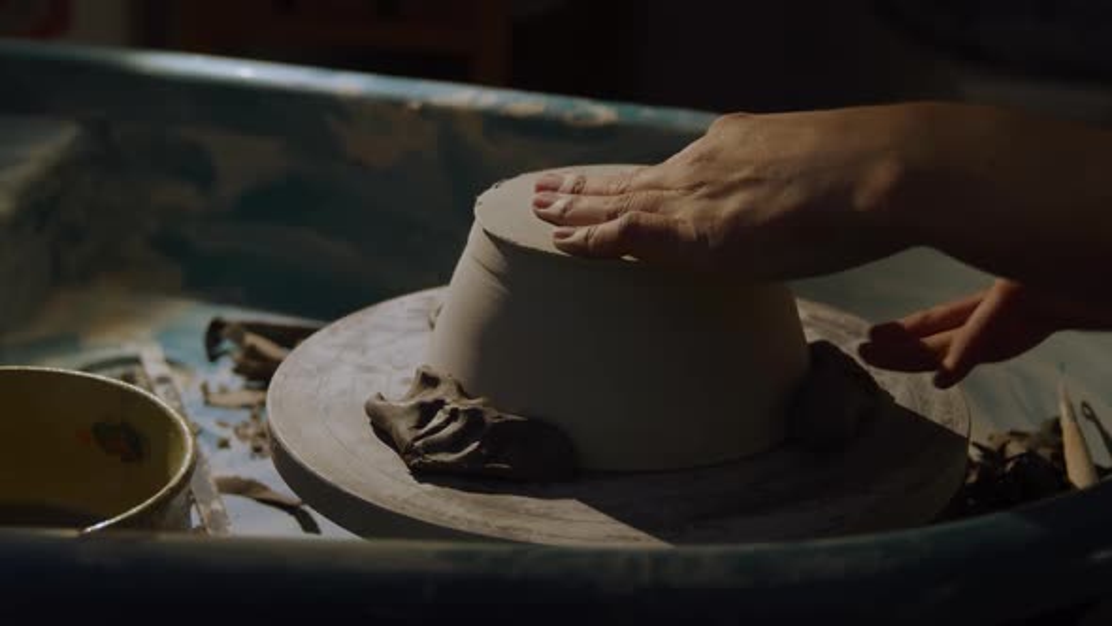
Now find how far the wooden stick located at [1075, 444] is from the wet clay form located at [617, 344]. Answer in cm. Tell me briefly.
~26.7 centimeters
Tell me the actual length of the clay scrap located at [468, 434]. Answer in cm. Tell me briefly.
My estimate is 8.6 centimeters.
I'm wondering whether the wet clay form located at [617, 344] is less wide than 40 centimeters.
yes
